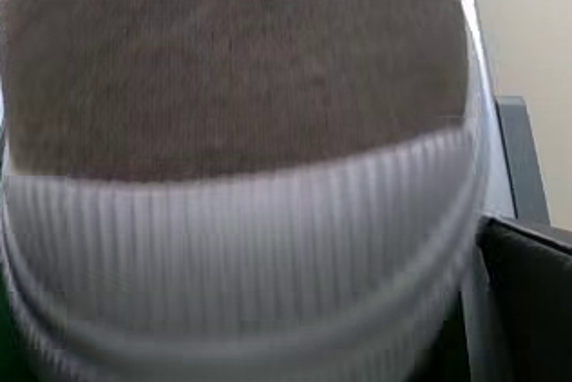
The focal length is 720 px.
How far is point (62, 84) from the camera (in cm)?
7.6
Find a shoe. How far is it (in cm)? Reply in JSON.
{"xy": [245, 172], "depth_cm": 7.3}
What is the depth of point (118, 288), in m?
0.075
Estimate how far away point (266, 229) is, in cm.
7.2
